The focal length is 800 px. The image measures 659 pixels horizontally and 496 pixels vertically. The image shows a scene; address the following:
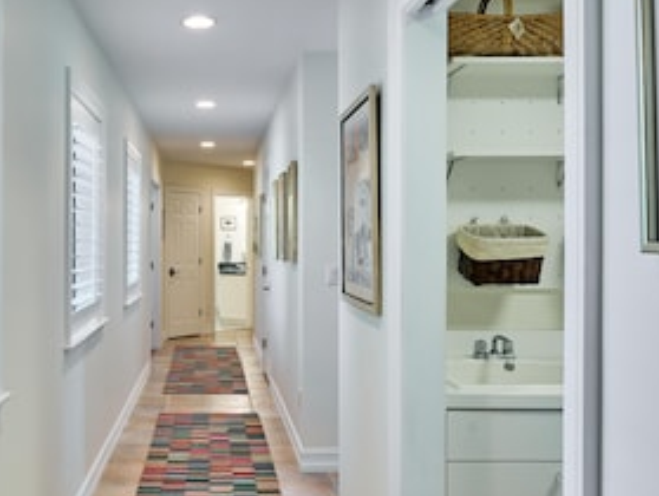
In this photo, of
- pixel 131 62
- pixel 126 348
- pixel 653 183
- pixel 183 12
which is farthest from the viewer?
pixel 126 348

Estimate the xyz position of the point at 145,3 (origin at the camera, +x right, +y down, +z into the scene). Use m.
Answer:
(-0.88, -1.16, 3.73)

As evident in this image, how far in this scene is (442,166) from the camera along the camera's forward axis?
2.27 meters

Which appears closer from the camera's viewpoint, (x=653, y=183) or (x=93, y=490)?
(x=653, y=183)

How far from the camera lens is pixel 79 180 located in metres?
3.98

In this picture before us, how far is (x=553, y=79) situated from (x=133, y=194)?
4.45m

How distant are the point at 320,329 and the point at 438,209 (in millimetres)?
2662

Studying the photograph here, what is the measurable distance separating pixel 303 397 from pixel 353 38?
2487mm

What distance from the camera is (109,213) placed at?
5006 mm

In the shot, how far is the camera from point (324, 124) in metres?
4.81

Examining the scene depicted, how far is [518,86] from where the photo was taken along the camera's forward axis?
2.73 metres

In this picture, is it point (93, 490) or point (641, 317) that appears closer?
point (641, 317)

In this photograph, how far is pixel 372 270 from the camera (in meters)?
2.64

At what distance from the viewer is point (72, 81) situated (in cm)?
364

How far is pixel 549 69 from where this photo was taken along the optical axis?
8.61ft

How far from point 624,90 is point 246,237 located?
11742 mm

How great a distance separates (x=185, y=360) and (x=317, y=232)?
4648mm

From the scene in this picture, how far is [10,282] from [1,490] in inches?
25.5

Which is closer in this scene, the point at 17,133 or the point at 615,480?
the point at 615,480

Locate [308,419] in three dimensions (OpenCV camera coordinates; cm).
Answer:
(-13, 104, 483)

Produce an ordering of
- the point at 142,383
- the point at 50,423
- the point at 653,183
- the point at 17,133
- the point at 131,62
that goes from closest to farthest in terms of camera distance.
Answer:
1. the point at 653,183
2. the point at 17,133
3. the point at 50,423
4. the point at 131,62
5. the point at 142,383

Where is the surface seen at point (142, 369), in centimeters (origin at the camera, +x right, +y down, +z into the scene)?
(-175, 113, 742)

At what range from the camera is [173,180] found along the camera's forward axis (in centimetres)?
1094
